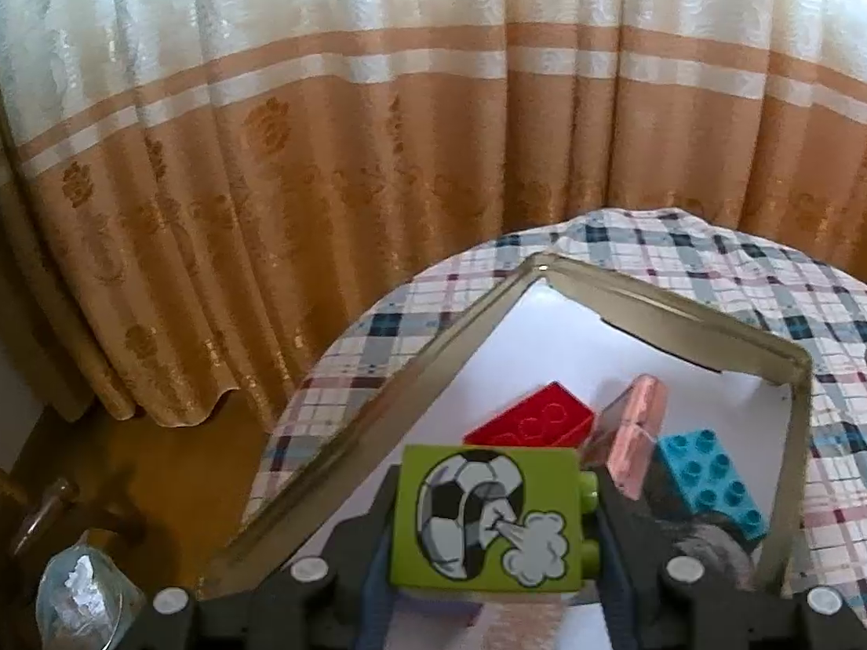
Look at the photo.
check: width of the green block < 3.3 inches? (yes/no)
Answer:
yes
